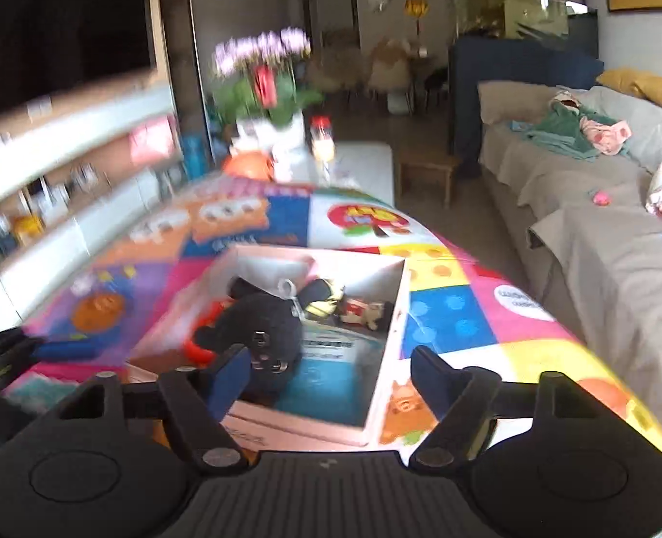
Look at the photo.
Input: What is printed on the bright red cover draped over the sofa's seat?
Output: The sofa cover is not red; it's a plain greyish beige.
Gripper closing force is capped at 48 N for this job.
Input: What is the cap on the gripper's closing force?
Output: 48 N
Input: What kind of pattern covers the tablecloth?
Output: Colourful blocks with cartoon pictures
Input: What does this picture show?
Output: A living room seen from behind a black gripper, with an open box of small items on a colourful table, a sofa to the right and a potted plant with flowers behind.
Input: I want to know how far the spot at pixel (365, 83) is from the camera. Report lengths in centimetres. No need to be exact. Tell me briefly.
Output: 352 centimeters, roughly.
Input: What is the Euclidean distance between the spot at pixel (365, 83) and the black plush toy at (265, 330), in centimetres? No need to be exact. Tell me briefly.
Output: approx 387 centimeters
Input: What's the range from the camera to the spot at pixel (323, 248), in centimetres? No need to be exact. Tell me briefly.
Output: 49 centimeters.
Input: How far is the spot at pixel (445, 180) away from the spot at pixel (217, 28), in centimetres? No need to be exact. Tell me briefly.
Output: Roughly 267 centimeters in a straight line.
